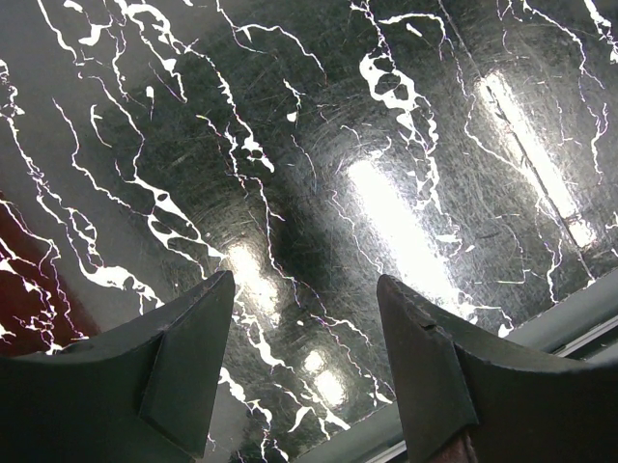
### How far is point (547, 123) from me, looking through this camera? [mm] No need to be exact. Digits only.
235

### From the camera, how far is point (301, 388)? [mm] No need to be exact. Digits only.
255

### Which is farther out, point (467, 445) or point (8, 270)?
point (8, 270)

### Next, the distance between point (8, 270) and point (301, 388). [mm] No need to be exact. Digits only.
211

